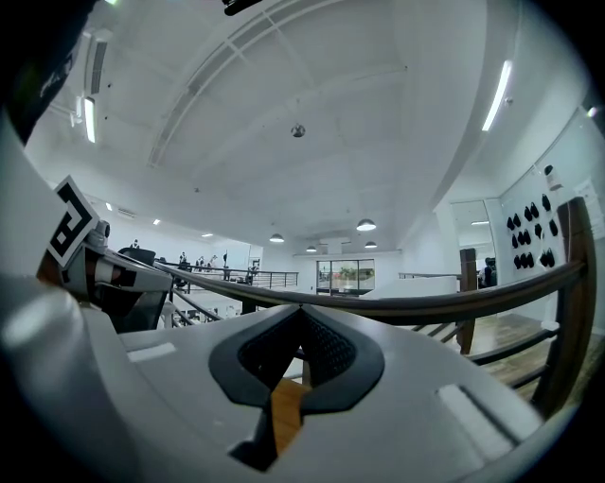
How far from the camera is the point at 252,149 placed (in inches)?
106.87

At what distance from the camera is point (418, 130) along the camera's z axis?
1431 mm

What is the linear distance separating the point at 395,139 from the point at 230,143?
340.8 centimetres

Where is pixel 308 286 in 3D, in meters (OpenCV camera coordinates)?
(0.266, 2.156, 6.630)

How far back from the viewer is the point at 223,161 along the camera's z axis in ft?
9.67

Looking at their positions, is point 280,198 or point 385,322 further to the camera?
point 280,198

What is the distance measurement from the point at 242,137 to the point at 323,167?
1.92 metres

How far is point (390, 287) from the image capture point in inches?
64.66

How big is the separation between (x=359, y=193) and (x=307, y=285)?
4.68 m

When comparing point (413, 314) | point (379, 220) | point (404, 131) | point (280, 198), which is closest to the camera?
point (413, 314)

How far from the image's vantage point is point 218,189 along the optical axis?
3.94 meters

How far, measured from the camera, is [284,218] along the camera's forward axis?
5858 mm

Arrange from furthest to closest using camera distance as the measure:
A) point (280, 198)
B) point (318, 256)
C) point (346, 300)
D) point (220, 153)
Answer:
1. point (318, 256)
2. point (280, 198)
3. point (220, 153)
4. point (346, 300)

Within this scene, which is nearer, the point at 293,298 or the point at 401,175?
the point at 293,298

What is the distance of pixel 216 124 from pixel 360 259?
6.71m

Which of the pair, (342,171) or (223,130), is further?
(342,171)

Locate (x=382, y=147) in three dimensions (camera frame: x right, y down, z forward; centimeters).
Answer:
(168.6, -195.3, 243.0)

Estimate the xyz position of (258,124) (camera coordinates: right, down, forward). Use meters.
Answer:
(-0.833, -2.177, 2.141)

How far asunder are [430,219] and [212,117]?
4.80 meters

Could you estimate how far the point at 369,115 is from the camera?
1838mm

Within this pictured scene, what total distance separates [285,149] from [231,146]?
1197mm

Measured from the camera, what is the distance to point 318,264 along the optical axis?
6833 millimetres

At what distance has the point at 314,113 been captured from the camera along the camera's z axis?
1944mm
